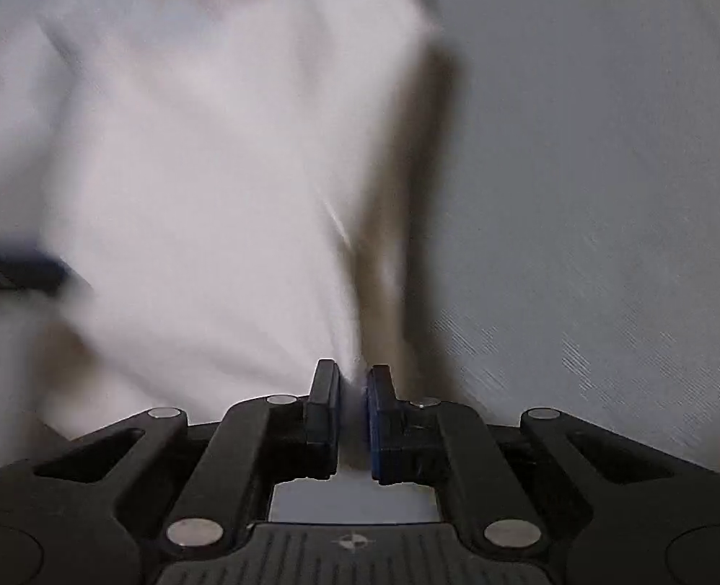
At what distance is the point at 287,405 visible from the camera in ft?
0.329

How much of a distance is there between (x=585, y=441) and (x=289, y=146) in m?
0.153

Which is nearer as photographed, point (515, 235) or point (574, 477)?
point (574, 477)

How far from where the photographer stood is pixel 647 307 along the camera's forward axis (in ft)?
0.669

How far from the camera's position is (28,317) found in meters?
0.414

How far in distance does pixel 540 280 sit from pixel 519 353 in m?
0.033

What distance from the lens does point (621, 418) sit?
19.9 cm

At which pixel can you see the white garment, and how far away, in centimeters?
[216,200], 19.8 centimeters

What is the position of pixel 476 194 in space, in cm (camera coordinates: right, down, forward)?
(5.6, -4.7, 25.4)

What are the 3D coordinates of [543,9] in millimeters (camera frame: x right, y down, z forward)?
(104, -158, 261)

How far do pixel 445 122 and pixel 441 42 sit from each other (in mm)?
58

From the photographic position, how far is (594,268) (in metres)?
0.219

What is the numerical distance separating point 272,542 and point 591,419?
18.2 centimetres

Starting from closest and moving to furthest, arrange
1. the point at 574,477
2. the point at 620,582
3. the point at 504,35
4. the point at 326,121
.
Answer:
the point at 620,582
the point at 574,477
the point at 326,121
the point at 504,35

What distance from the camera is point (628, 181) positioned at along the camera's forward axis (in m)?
0.219

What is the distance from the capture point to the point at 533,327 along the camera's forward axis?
8.90 inches

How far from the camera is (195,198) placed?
202 millimetres

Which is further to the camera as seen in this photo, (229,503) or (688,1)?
(688,1)
